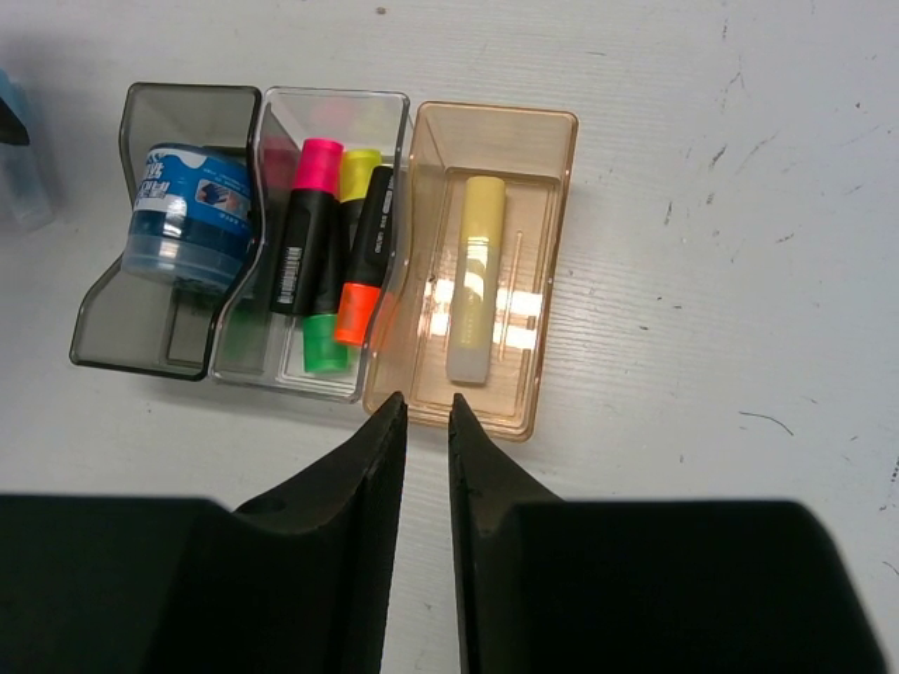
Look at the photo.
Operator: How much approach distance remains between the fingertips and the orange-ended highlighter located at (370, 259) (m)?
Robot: 0.146
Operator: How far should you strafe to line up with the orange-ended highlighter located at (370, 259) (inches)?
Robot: 1.5 left
